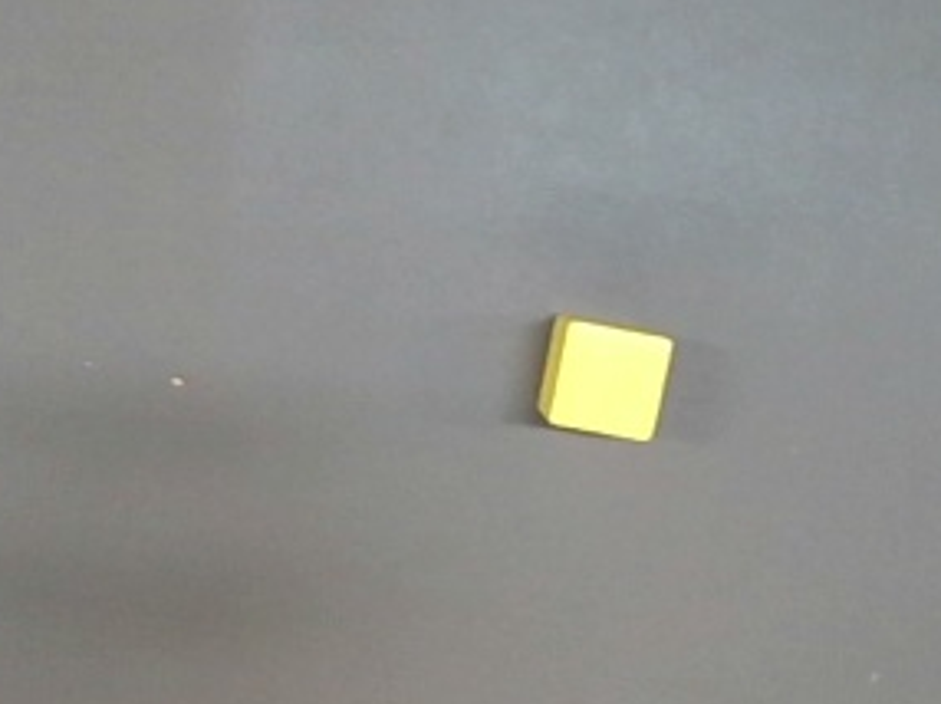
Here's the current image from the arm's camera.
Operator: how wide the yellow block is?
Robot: 6 cm or so.
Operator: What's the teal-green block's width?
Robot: No teal-green block in view, so I can't say.
